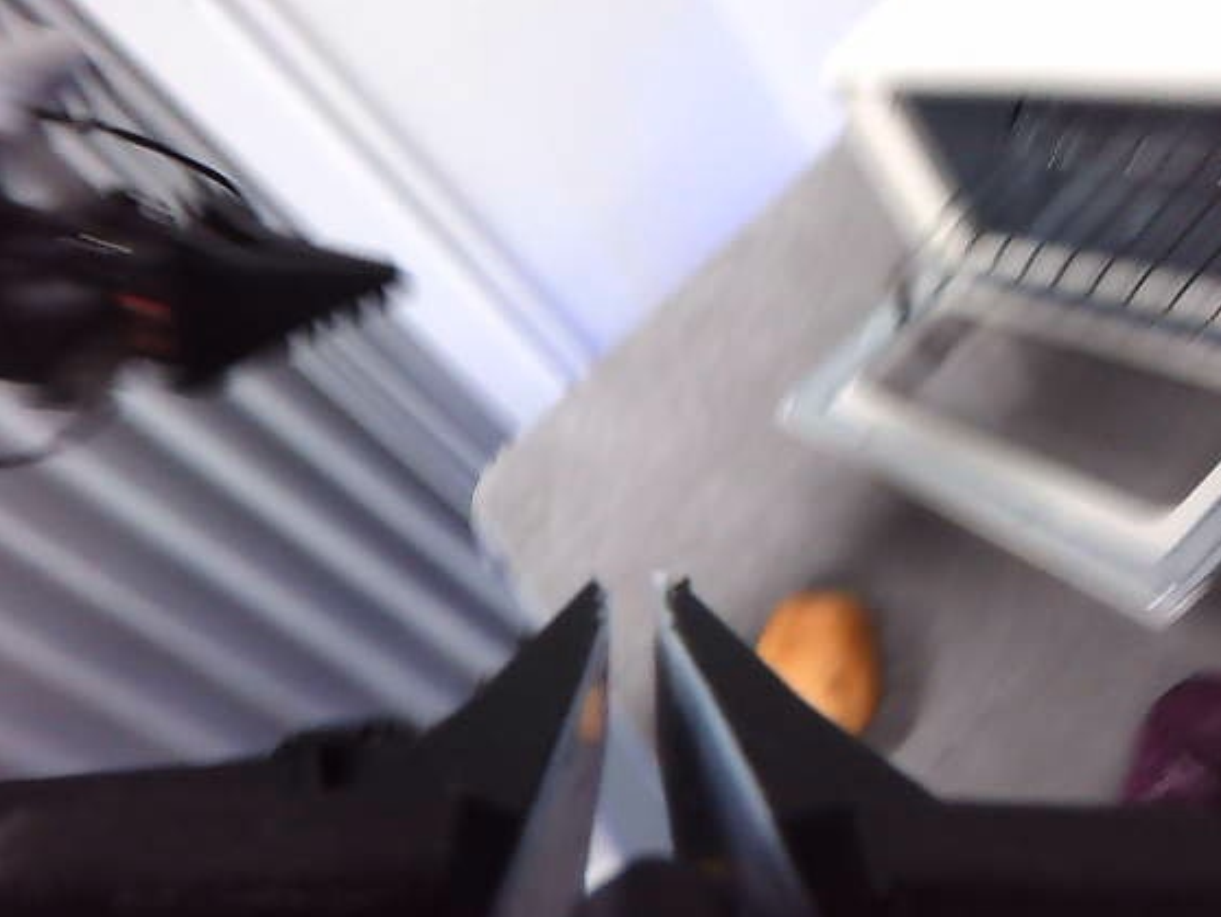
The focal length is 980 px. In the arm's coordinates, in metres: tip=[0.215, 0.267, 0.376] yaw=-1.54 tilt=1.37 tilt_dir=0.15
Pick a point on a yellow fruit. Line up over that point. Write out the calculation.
Yellow fruit: at (817, 644)
Spot straight below the gripper: (642, 603)
Error right in the image ≈ -0.062 m (measured parallel to the ground, though from here the point appears right of the landing spot)
Error up in the image ≈ 0.251 m (measured parallel to the ground, though from here the point appears below the landing spot)
Image right, in the arm's axes = (cos(yaw), sin(yaw)) = (cos(-1.54), sin(-1.54)) = (0.031, -1.000)
Image up, in the arm's axes = (-sin(yaw), cos(yaw)) = (1.000, 0.031)
Move = error right * image right + error up * image up = -0.062 * (0.031, -1.000) + 0.251 * (1.000, 0.031) = (0.249, 0.070) m
Target = tip + move = (0.215, 0.267) + (0.249, 0.070) = (0.464, 0.337) m
Length of the move = sqrt(0.249^2 + 0.070^2) = 0.259 m
Already lined up (within 0.02 m)? 0.259 >= 0.02, so no
